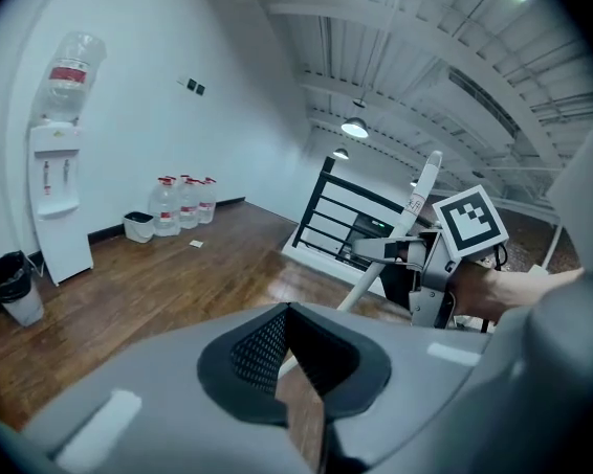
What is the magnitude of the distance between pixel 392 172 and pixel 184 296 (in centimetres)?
684.0

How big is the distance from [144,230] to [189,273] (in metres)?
0.54

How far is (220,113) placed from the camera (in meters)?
1.36

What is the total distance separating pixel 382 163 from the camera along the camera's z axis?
5283 mm

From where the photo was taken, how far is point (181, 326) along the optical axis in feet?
2.13

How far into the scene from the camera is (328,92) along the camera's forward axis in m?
2.41

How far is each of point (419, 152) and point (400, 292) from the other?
223.95 inches

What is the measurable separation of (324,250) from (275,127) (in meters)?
2.64

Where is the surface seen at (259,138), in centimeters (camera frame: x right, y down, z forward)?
(-63.0, -171.3, 240.6)

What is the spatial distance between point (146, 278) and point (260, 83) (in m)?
2.64

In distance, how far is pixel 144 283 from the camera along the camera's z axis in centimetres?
72.1

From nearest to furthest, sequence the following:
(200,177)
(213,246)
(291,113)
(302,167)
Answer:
(213,246) < (200,177) < (291,113) < (302,167)

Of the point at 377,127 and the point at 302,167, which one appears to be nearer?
the point at 377,127

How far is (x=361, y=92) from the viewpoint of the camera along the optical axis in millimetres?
2226

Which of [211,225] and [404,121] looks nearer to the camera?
[211,225]

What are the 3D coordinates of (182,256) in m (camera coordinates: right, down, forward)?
(-0.894, 0.170, 1.074)

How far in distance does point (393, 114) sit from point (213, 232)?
3.67m

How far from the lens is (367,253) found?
0.702 feet

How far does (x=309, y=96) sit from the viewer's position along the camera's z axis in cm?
332.2

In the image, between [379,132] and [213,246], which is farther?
[379,132]

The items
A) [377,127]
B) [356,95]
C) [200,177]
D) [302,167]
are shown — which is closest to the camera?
[200,177]

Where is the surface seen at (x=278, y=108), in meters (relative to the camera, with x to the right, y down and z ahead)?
(-0.311, -2.427, 2.434)

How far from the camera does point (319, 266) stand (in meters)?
1.76
